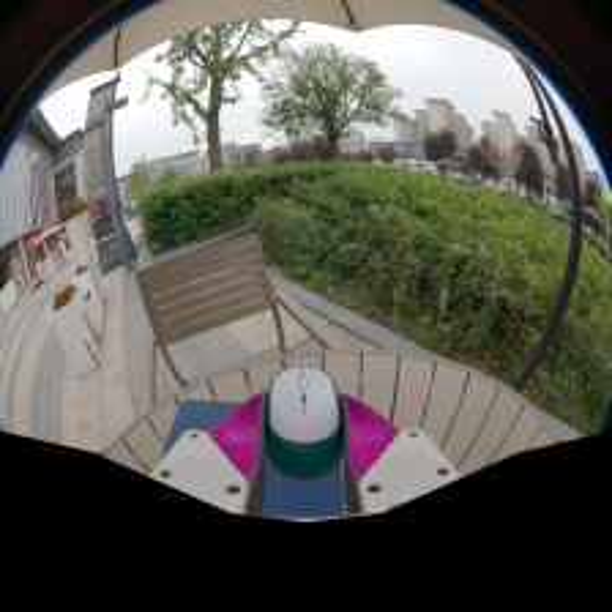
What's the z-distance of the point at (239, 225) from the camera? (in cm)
309.9 cm.
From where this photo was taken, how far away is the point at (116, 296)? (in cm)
249.6 cm.
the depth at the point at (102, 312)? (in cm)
203.9 cm.
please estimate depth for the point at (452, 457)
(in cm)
22.2 cm.
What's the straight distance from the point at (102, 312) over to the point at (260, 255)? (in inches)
101.2 in.
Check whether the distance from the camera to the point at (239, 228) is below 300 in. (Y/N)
Y.
